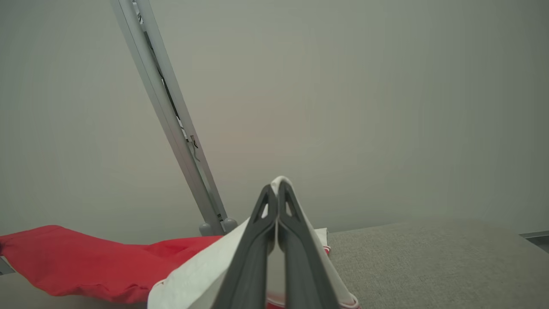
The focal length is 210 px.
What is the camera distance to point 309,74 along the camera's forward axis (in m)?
0.429

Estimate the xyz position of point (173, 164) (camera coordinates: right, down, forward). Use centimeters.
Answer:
(-26.1, -1.7, 54.4)

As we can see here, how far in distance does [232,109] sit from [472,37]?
481 mm

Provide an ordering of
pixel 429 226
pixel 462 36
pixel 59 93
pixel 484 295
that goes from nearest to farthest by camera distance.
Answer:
1. pixel 484 295
2. pixel 429 226
3. pixel 462 36
4. pixel 59 93

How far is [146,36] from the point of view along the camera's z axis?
431 mm

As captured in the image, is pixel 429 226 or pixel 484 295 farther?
pixel 429 226

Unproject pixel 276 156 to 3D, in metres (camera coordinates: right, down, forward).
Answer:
(0.004, -0.035, 0.516)

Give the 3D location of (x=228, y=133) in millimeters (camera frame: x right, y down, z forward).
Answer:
(-110, -90, 502)

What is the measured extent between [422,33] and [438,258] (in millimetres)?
387

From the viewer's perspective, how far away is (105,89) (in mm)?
472

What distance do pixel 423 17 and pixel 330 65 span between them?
0.585ft

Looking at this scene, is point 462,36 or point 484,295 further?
point 462,36

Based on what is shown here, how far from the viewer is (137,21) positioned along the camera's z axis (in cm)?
41.8

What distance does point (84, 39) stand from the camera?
428 millimetres

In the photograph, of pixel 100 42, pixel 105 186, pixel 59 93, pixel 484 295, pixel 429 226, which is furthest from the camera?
pixel 105 186

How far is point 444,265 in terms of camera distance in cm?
23.5

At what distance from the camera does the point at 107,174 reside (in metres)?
0.569

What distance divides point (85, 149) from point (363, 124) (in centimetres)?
69.4

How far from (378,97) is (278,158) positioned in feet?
0.824

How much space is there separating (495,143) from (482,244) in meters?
0.336

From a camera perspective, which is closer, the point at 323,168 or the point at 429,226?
the point at 429,226

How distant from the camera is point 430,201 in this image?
525 millimetres

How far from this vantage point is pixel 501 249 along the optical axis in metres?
0.241
